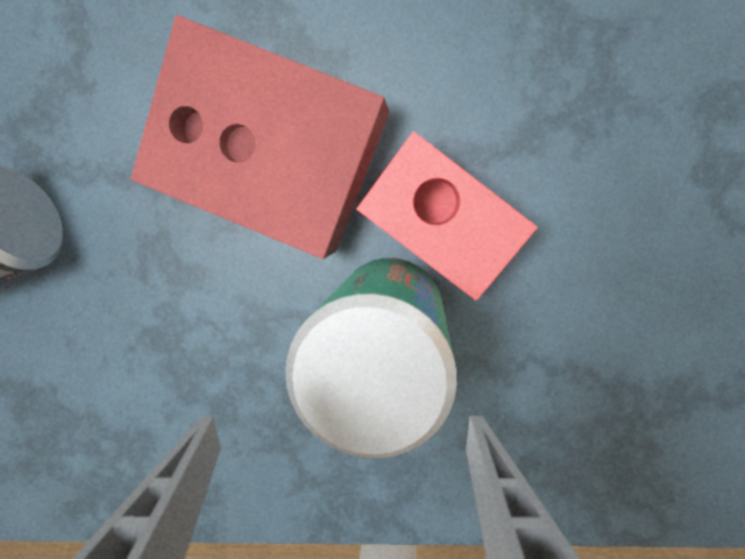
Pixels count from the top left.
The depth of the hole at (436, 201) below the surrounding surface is 1.2 in.
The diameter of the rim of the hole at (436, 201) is 1.0 in.
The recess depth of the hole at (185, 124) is 0.7 in.
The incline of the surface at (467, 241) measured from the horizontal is 0 deg.
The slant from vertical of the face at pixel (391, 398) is 90 deg.
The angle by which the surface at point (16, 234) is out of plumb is 0 deg.
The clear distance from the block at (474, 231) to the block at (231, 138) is 0.3 in.
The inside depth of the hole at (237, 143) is 0.4 in.
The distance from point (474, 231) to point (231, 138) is 5.7 in.
